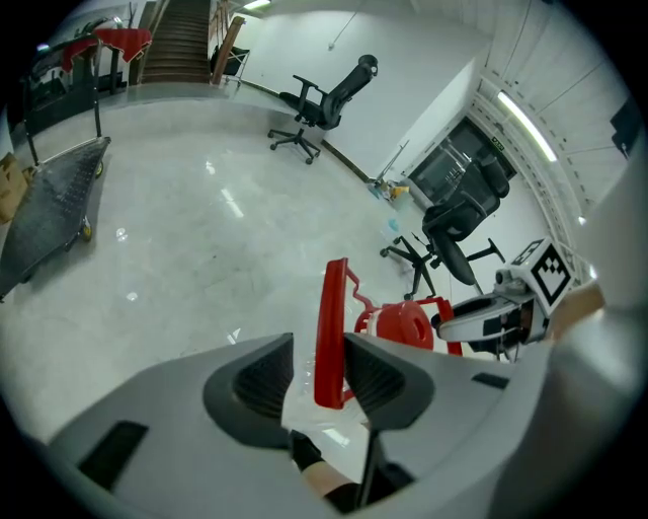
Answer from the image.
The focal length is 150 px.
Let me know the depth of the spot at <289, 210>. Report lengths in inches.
35.6in
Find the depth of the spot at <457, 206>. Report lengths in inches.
30.5in
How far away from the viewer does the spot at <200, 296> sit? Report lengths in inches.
17.6in
